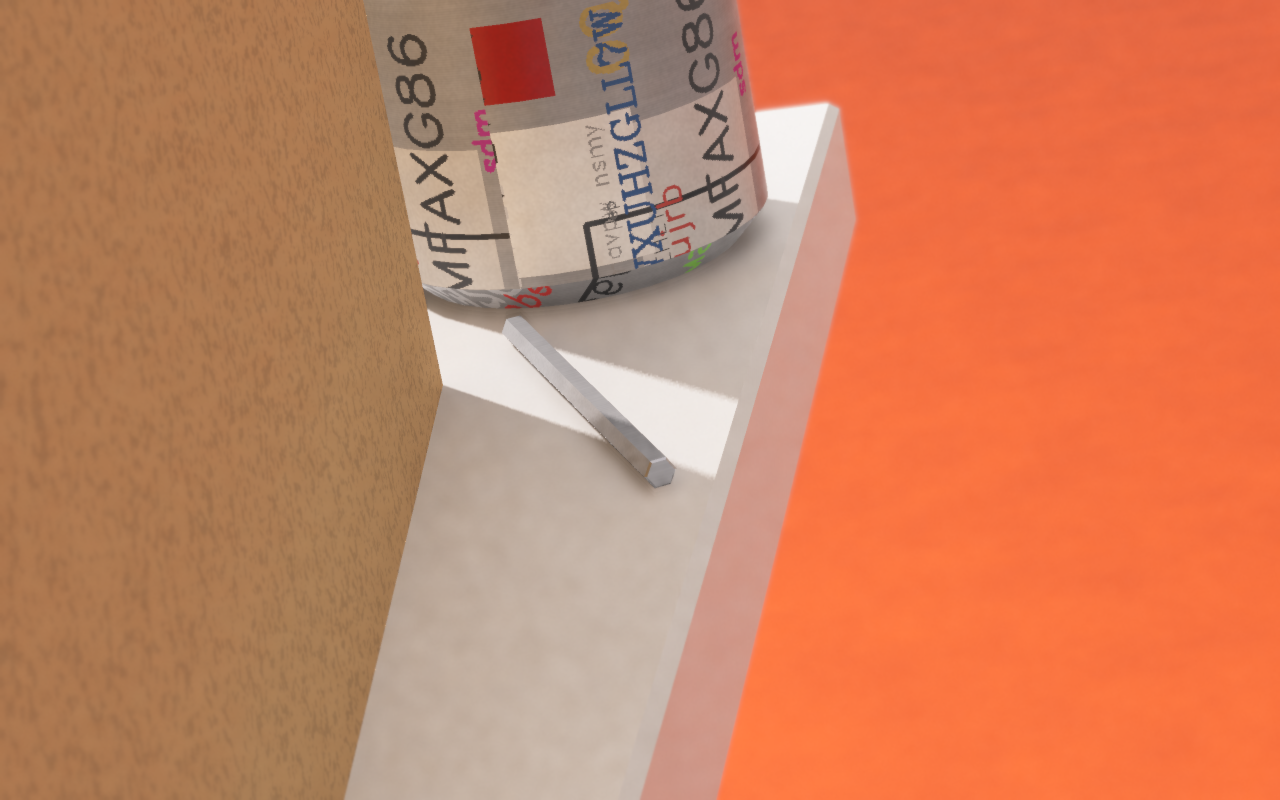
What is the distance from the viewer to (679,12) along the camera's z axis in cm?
53.4

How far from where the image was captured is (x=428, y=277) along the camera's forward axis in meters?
0.55

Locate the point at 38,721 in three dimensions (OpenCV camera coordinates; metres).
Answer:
(-0.052, 0.028, 0.252)

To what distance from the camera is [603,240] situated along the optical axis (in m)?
0.54

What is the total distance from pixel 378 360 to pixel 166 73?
121mm

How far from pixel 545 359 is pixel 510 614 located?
0.09m

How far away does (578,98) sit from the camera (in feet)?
1.73

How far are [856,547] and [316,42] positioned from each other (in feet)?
5.05

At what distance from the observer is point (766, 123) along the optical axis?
2.103ft

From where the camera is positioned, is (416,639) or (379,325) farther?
(379,325)

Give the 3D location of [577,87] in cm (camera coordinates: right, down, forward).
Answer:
(-1.1, -5.6, 52.8)

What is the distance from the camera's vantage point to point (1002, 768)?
5.406 ft

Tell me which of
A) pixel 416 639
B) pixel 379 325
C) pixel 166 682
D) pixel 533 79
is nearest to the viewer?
pixel 166 682

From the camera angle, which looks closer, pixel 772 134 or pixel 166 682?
pixel 166 682

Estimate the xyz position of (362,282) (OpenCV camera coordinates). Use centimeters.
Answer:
(-4.3, -1.8, 45.0)

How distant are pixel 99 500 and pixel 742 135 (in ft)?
0.94

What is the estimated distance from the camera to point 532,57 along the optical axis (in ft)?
1.72

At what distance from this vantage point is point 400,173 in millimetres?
547

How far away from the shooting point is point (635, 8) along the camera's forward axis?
1.731ft

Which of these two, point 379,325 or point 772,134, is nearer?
point 379,325

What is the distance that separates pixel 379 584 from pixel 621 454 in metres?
0.06

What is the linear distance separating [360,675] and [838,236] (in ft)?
0.81

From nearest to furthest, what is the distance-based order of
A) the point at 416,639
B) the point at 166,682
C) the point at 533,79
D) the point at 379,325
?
the point at 166,682
the point at 416,639
the point at 379,325
the point at 533,79
